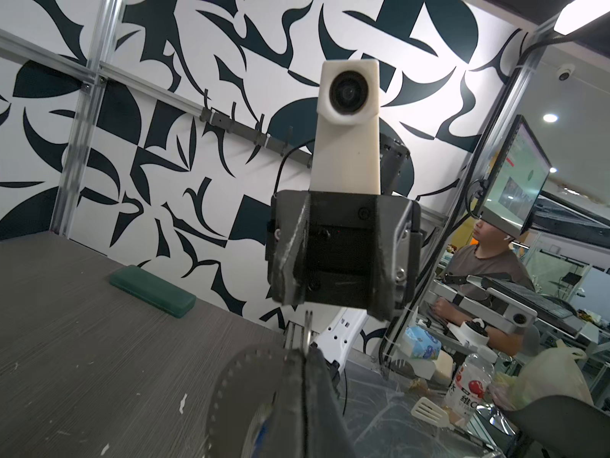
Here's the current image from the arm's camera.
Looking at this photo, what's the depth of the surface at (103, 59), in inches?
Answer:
About 25.7 in.
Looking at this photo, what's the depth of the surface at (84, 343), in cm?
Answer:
It's 45.8 cm away.
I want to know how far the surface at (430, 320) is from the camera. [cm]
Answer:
Depth: 126.1 cm.
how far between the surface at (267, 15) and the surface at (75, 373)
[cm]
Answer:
approx 80.8 cm
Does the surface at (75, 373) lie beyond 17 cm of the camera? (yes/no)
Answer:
Yes.
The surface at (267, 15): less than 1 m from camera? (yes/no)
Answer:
Yes.
